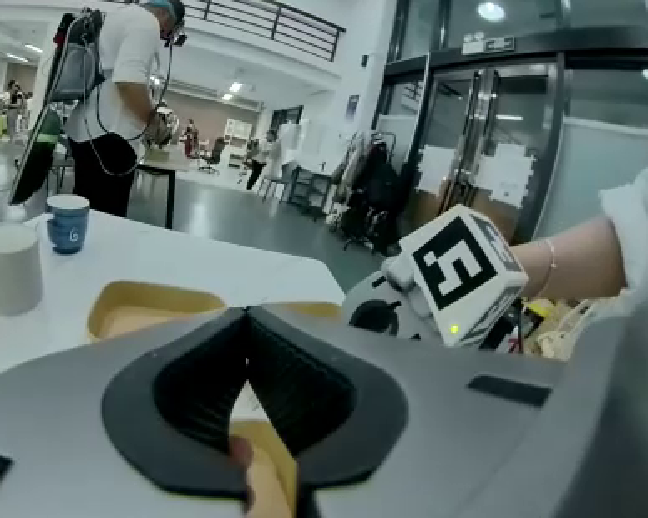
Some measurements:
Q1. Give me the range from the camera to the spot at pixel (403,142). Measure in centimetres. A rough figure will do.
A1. around 310 cm

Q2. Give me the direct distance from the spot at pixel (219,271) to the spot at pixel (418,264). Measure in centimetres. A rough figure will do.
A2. around 38 cm

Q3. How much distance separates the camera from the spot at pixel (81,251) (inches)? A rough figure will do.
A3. around 12 in

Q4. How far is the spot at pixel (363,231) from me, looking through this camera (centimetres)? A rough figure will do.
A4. around 345 cm

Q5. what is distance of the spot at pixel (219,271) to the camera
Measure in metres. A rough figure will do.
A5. around 0.47 m

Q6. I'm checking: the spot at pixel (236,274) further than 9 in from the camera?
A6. yes

